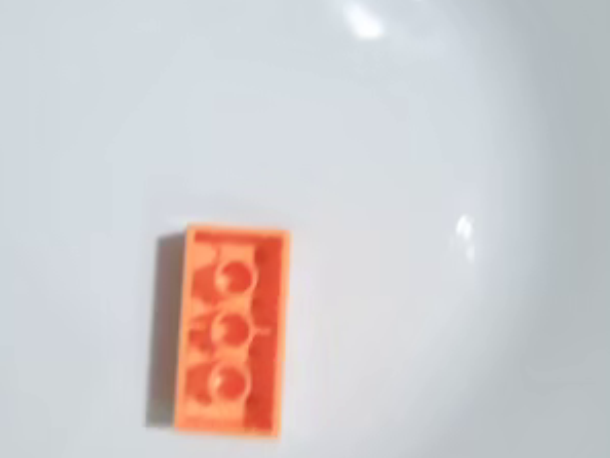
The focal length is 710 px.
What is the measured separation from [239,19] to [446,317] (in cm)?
6.7

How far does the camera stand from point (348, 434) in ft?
0.405

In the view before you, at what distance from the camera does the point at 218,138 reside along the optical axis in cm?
13.5

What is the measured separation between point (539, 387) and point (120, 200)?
78 millimetres

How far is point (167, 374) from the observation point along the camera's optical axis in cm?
12.4

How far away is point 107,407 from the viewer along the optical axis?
4.78 inches

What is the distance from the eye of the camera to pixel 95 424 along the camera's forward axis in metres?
0.120

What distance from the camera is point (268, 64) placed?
0.454ft

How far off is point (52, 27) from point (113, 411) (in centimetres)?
7.4

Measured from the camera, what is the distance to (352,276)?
0.132 meters

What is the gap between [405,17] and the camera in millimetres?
142

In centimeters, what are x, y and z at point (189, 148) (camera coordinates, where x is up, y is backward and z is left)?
(1.5, -13.4, 2.1)

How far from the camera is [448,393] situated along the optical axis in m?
0.126

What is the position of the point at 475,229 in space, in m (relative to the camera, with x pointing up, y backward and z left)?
(0.000, -0.135, -0.029)

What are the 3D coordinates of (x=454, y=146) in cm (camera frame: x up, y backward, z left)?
(1.4, -13.8, -2.6)

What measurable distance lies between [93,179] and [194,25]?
0.035 meters

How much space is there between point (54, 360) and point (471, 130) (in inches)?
3.36
